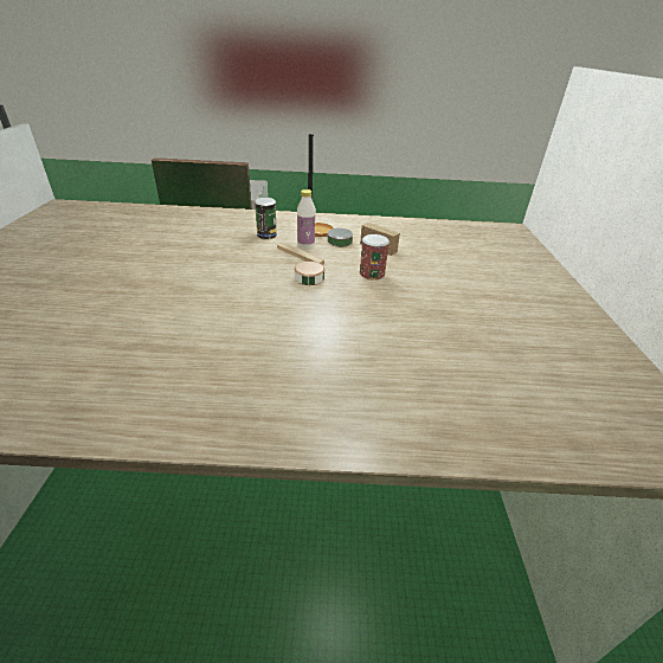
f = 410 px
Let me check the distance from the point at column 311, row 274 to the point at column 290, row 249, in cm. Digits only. 21.1
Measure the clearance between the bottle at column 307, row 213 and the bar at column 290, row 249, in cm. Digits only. 2.8
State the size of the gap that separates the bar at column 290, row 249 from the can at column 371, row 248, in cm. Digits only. 11.4
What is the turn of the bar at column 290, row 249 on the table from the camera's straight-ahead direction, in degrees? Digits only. 50
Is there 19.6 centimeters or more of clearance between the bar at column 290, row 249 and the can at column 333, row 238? no
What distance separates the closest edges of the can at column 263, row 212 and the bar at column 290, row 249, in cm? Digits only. 5.9
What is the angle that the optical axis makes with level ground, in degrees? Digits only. 36
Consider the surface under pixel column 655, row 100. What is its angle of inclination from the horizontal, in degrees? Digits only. 90
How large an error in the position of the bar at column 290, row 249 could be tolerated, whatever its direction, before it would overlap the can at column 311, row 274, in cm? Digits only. 3.5
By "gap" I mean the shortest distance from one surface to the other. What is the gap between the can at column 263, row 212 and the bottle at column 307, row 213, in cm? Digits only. 8.6
